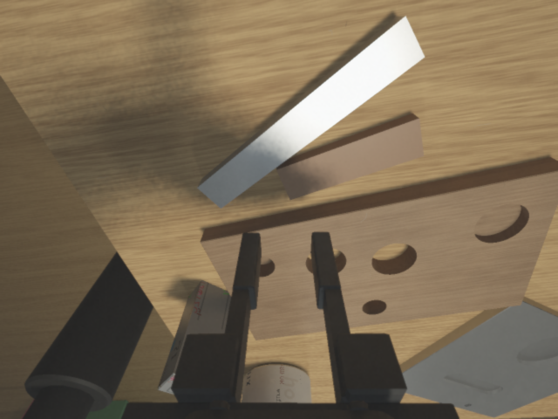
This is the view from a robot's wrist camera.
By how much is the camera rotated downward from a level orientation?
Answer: 55 deg
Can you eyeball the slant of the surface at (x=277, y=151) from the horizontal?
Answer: 0 deg
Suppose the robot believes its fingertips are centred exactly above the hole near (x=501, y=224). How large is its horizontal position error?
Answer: 13.1 centimetres
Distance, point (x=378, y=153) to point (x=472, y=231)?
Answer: 8.3 centimetres
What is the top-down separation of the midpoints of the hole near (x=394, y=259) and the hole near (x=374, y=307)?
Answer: 5.2 centimetres
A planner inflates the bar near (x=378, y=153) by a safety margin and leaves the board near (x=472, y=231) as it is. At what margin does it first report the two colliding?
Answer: 1.4 centimetres
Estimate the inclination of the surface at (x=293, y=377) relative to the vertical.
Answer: 0 deg
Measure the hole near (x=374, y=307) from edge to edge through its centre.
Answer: 1.9 centimetres
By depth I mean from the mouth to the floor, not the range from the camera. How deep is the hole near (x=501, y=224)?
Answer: 0.7 centimetres
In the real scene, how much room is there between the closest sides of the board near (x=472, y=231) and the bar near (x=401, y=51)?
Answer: 2.0 centimetres
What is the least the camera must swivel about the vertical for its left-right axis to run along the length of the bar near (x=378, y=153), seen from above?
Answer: 22 deg
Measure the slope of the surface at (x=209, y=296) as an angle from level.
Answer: 90 deg
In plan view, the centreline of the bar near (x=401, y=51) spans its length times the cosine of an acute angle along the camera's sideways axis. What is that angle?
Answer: 40 deg
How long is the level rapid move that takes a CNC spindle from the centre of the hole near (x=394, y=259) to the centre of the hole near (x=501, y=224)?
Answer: 6.5 centimetres
